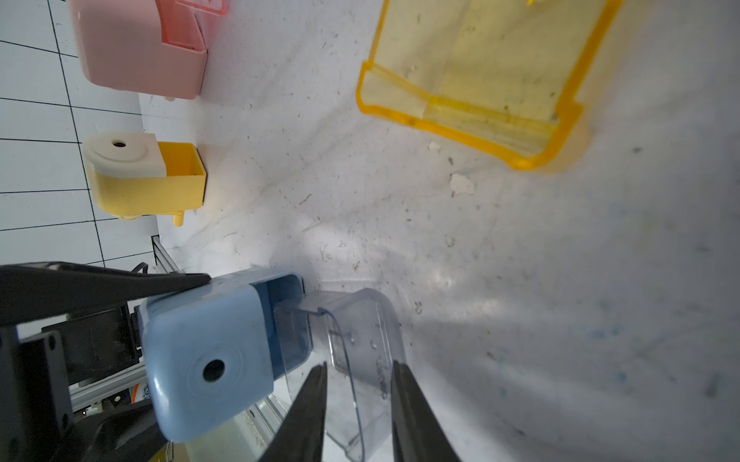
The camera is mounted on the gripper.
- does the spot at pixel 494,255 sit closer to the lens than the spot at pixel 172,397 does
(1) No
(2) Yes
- 2
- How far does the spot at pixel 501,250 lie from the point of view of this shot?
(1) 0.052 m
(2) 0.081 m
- 2
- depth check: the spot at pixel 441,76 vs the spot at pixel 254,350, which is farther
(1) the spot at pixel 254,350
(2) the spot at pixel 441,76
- 1
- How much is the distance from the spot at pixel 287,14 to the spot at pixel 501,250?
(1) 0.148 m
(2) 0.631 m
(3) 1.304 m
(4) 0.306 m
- 1
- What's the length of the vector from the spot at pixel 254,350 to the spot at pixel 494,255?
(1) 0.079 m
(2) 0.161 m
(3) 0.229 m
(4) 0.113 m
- 4
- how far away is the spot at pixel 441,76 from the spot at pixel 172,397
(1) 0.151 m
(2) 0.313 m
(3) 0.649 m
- 1
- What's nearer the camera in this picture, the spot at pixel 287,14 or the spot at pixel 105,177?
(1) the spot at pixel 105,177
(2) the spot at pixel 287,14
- 2
